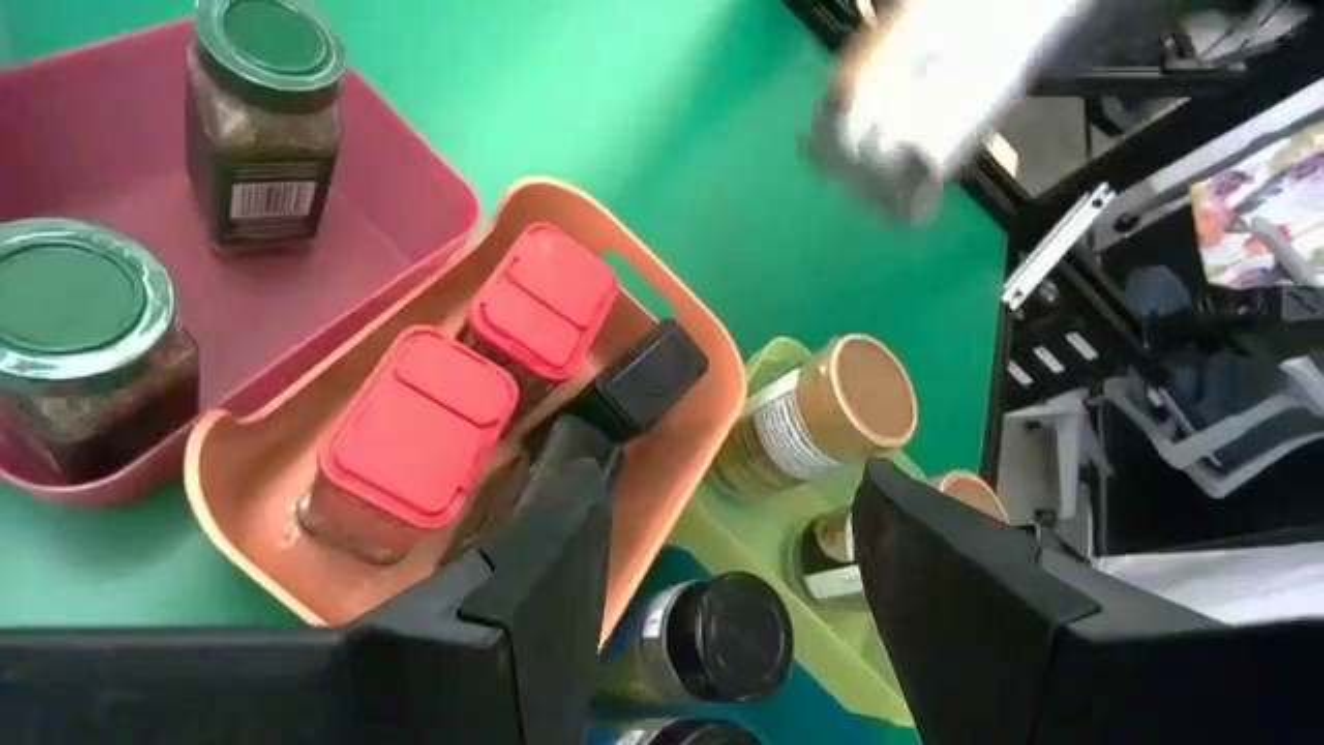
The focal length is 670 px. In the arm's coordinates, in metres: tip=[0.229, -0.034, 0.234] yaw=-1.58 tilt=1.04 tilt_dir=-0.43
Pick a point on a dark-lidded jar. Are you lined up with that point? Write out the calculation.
Dark-lidded jar: at (98, 352)
Spot straight below the gripper: (379, 670)
Offset right in the picture ≈ -0.106 m
Offset up in the picture ≈ 0.050 m
Picture right, in the arm's axes = (cos(yaw), sin(yaw)) = (cos(-1.58), sin(-1.58)) = (-0.009, -1.000)
Picture up, in the arm's axes = (-sin(yaw), cos(yaw)) = (1.000, -0.009)
Move = offset right · picture right + offset up · picture up = -0.106 · (-0.009, -1.000) + 0.050 · (1.000, -0.009) = (0.051, 0.106) m
Target = tip + move = (0.229, -0.034) + (0.051, 0.106) = (0.280, 0.072) m
Length of the move = √(0.051² + 0.106²) = 0.118 m
Lined up (within 0.02 m)? 0.118 ≥ 0.02, so no
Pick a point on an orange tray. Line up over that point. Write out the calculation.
Orange tray: at (251, 458)
Spot straight below the gripper: (379, 670)
Offset right in the picture ≈ -0.067 m
Offset up in the picture ≈ 0.062 m
Picture right, in the arm's axes = (cos(yaw), sin(yaw)) = (cos(-1.58), sin(-1.58)) = (-0.009, -1.000)
Picture up, in the arm's axes = (-sin(yaw), cos(yaw)) = (1.000, -0.009)
Move = offset right · picture right + offset up · picture up = -0.067 · (-0.009, -1.000) + 0.062 · (1.000, -0.009) = (0.063, 0.066) m
Target = tip + move = (0.229, -0.034) + (0.063, 0.066) = (0.292, 0.032) m
Length of the move = √(0.063² + 0.066²) = 0.091 m
Lined up before the move (within 0.02 m)? 0.091 ≥ 0.02, so no
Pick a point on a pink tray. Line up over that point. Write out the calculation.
Pink tray: at (94, 100)
Spot straight below the gripper: (379, 670)
Offset right in the picture ≈ -0.155 m
Offset up in the picture ≈ 0.175 m
Picture right, in the arm's axes = (cos(yaw), sin(yaw)) = (cos(-1.58), sin(-1.58)) = (-0.009, -1.000)
Picture up, in the arm's axes = (-sin(yaw), cos(yaw)) = (1.000, -0.009)
Move = offset right · picture right + offset up · picture up = -0.155 · (-0.009, -1.000) + 0.175 · (1.000, -0.009) = (0.176, 0.153) m
Target = tip + move = (0.229, -0.034) + (0.176, 0.153) = (0.405, 0.119) m
Length of the move = √(0.176² + 0.153²) = 0.233 m
Lined up before the move (within 0.02 m)? 0.233 ≥ 0.02, so no
